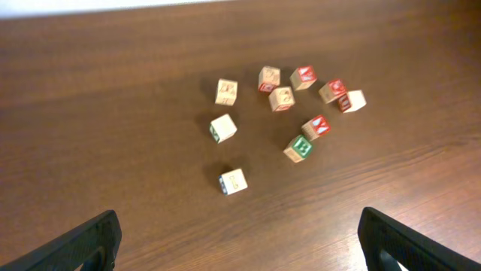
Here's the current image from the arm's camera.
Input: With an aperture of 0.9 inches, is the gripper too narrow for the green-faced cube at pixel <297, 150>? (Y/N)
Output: Y
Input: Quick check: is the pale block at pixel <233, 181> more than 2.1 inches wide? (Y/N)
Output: N
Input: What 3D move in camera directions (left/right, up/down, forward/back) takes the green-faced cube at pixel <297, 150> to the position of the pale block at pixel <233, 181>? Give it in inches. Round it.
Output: 4 inches to the left, 2 inches down and 2 inches back
